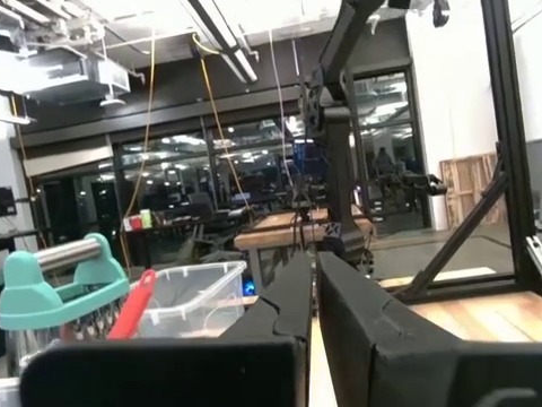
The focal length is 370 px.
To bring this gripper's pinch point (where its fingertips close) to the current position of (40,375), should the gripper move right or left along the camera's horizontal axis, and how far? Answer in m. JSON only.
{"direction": "left", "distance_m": 0.037}

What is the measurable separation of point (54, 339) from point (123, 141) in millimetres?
5353

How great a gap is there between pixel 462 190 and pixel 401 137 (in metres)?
1.033

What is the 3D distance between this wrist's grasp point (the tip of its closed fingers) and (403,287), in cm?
75.7

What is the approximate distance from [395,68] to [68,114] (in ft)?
15.156

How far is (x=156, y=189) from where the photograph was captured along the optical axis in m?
5.234

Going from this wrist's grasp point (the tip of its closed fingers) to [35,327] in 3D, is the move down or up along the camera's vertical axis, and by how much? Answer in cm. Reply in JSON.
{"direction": "down", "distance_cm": 9.6}

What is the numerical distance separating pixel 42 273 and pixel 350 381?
383 mm

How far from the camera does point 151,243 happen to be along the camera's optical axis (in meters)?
4.993

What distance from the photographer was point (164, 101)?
17.270 ft

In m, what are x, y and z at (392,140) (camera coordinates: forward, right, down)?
(4.839, 1.627, -0.838)

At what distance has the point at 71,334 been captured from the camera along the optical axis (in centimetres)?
35.8

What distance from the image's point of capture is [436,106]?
4587mm

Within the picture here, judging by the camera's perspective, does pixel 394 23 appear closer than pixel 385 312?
No

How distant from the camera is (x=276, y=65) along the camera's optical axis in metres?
5.098

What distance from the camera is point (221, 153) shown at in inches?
203.01

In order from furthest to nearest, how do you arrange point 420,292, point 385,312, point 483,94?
1. point 483,94
2. point 420,292
3. point 385,312

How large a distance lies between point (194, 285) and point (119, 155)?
5033 mm

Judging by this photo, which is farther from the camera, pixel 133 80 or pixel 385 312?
pixel 133 80

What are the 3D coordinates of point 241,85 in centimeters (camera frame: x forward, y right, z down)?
(514.3, -41.3, -164.9)

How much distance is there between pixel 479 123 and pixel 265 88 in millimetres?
2797

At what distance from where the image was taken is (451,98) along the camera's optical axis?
4.517 meters

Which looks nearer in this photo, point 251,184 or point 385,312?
point 385,312

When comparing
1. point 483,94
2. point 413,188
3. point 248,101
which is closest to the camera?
point 413,188

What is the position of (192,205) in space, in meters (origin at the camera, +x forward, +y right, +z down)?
(5.153, -1.090, 0.025)

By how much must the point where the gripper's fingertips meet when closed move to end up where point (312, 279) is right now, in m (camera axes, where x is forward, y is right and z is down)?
(-0.022, -0.004, -0.002)

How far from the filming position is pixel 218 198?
16.856 feet
